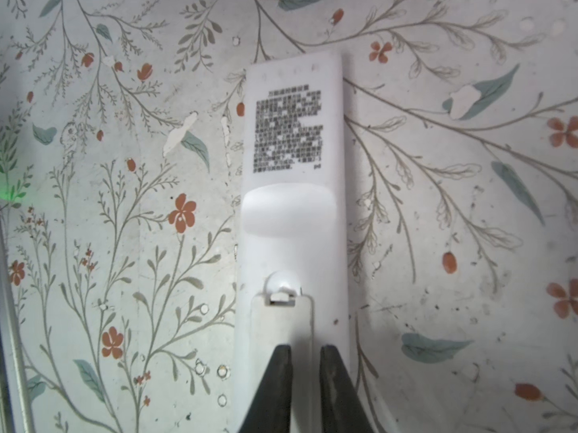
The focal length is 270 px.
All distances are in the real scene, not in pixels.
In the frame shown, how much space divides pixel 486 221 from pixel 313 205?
0.239 feet

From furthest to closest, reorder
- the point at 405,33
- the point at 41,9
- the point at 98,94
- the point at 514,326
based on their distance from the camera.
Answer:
the point at 41,9 → the point at 98,94 → the point at 405,33 → the point at 514,326

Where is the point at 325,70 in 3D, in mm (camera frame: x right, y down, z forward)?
(17, -62, 118)

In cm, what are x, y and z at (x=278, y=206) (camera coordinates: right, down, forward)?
(-0.4, -0.4, 11.5)

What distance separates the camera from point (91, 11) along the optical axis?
0.680 ft

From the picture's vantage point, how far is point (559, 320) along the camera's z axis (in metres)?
0.094

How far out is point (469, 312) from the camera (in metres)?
0.104

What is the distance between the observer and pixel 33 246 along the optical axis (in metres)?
0.188

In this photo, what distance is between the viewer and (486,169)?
0.108m

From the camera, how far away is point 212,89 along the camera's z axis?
0.161 m

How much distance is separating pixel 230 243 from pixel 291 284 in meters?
0.049

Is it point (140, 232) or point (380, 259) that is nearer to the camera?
point (380, 259)

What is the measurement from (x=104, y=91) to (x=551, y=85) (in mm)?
255

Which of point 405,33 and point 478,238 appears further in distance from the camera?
point 405,33

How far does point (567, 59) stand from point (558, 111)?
23 mm

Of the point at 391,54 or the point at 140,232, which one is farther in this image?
the point at 140,232

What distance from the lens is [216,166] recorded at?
152 millimetres

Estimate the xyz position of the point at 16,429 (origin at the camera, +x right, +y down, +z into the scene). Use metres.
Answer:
(-0.156, 0.115, 0.168)

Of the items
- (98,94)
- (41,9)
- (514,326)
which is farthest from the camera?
(41,9)

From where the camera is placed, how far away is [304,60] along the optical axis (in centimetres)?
12.3

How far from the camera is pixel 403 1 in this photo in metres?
0.131

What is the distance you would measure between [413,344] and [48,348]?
0.205m

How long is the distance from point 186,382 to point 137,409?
0.032 m
